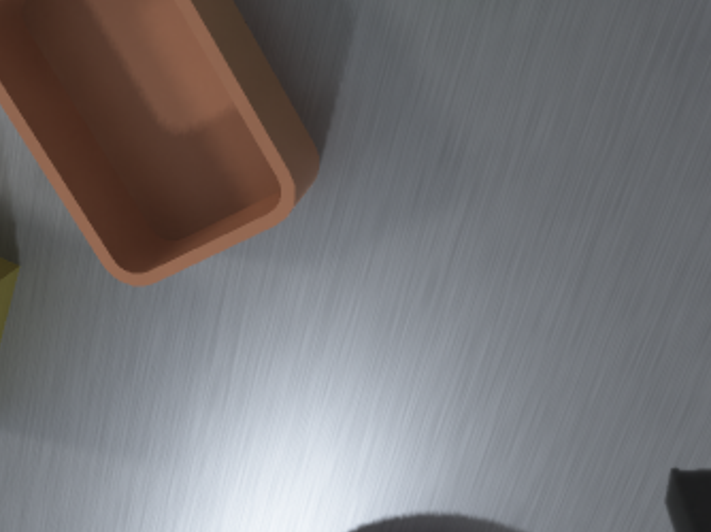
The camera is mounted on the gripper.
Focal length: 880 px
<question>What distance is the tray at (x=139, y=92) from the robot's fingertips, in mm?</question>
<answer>roughly 287 millimetres</answer>
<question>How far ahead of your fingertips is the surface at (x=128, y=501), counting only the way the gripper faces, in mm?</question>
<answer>roughly 221 millimetres</answer>
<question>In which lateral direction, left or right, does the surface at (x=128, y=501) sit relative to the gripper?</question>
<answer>left</answer>
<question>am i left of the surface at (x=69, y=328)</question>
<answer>no</answer>
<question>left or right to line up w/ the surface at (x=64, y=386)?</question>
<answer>left</answer>
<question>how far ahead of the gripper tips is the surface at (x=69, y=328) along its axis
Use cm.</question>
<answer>roughly 24.5 centimetres</answer>
